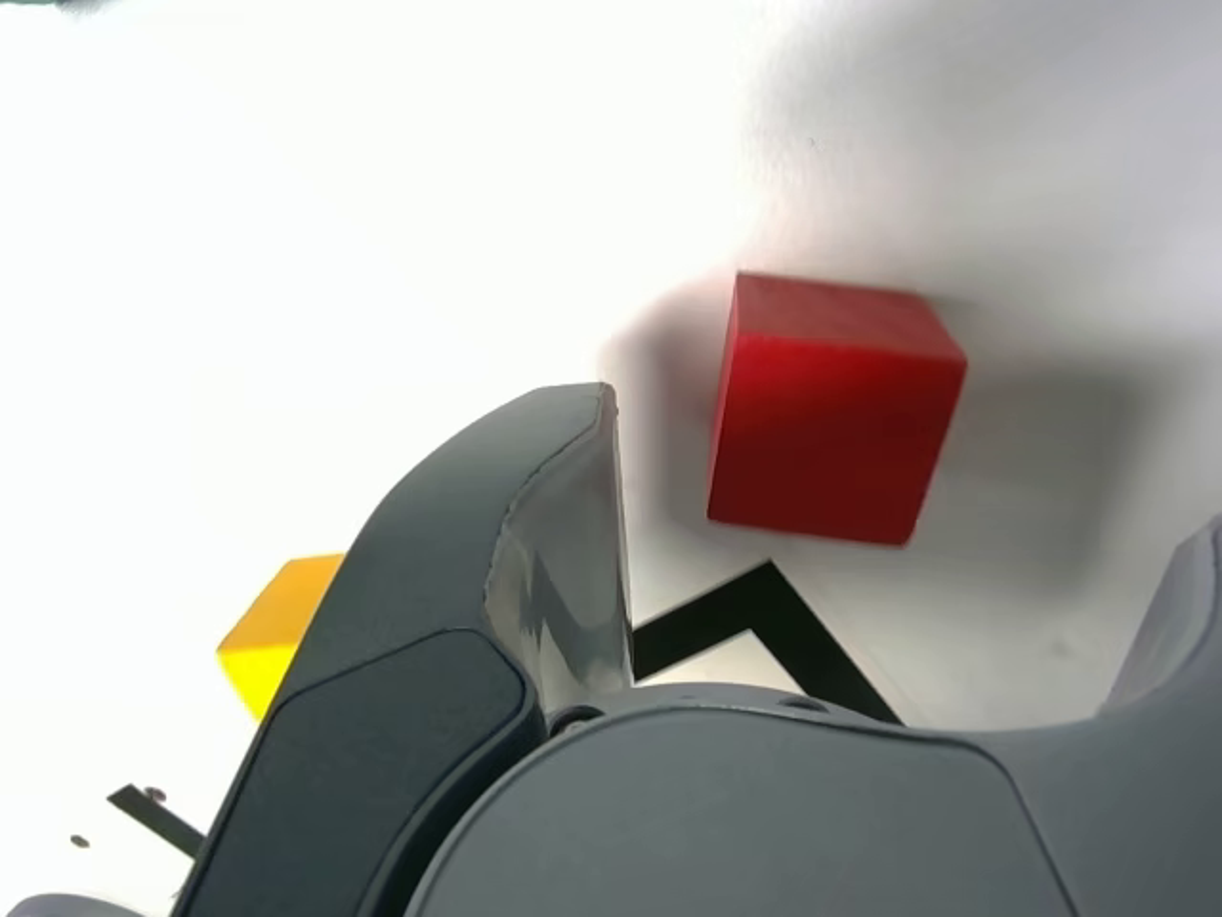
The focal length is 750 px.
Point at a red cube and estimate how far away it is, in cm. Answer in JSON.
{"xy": [842, 377], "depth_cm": 13.0}
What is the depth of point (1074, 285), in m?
0.15
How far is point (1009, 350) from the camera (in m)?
0.16
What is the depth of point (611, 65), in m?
0.15
